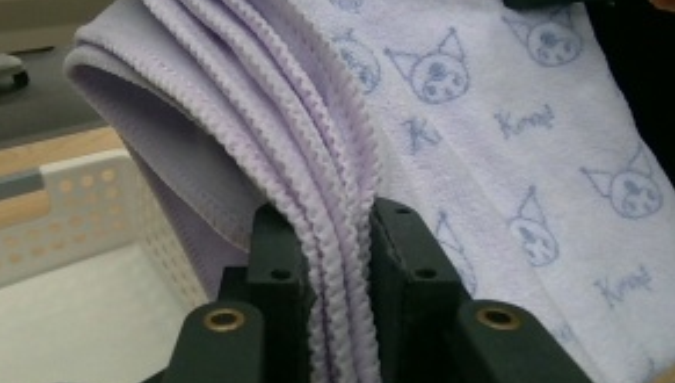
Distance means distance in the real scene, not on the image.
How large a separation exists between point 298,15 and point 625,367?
0.14 meters

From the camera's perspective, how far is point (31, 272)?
1.114ft

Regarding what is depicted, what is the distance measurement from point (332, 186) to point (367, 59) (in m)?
0.07

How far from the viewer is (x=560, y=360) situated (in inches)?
2.57

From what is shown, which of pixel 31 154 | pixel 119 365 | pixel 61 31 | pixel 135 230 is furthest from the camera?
pixel 61 31

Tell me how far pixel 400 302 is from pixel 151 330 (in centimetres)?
29.2

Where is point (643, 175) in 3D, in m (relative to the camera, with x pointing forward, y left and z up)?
(0.200, -0.113, 0.006)

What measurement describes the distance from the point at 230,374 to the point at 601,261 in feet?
0.51

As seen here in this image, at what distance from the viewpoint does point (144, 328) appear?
0.33 metres

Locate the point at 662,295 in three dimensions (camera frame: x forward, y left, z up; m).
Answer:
(0.182, -0.110, -0.036)

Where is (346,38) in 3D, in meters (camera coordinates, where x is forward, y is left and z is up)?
(0.154, -0.002, 0.046)

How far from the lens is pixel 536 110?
0.19 metres

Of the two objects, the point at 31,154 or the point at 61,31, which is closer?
the point at 31,154

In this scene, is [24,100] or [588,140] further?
[24,100]

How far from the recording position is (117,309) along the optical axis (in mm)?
335

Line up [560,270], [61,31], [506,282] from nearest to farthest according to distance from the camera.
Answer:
[506,282]
[560,270]
[61,31]

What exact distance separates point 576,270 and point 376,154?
9.9 centimetres

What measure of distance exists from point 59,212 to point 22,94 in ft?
5.28

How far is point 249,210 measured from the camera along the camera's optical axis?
0.11 m

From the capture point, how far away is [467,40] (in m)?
0.18

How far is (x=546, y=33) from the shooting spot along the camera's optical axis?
0.20m

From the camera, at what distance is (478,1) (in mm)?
188
